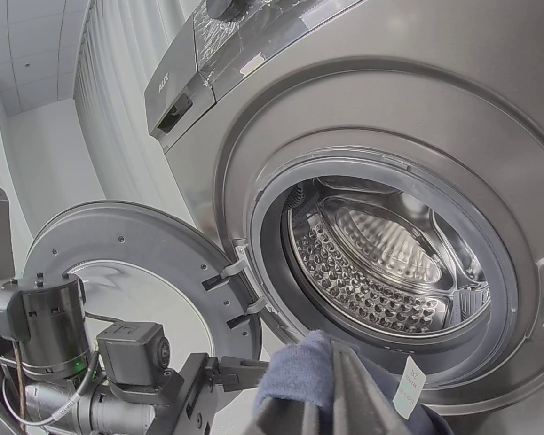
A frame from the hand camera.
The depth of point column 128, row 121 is 70.0 inches.
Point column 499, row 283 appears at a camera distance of 5.2 inches.
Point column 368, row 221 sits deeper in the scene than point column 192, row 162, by 6.1 inches.
